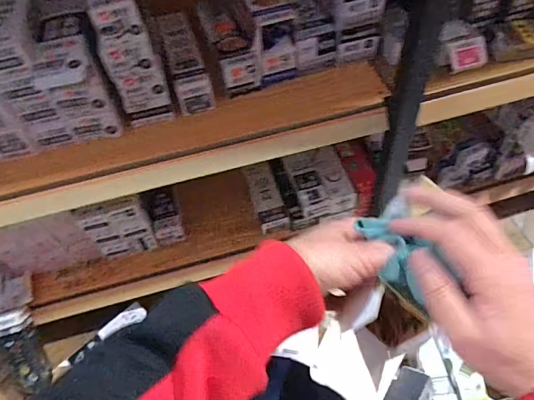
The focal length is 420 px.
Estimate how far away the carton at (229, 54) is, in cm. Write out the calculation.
Opposite edges: (215, 0), (249, 93)
Physical span ≈ 13.8 cm
Span in pixels = √((249 - 215)² + (93 - 0)²) = 99 px
Distance from the camera = focal length · physical span / span in pixels = 420 · 13.8 / 99 = 58.5 cm
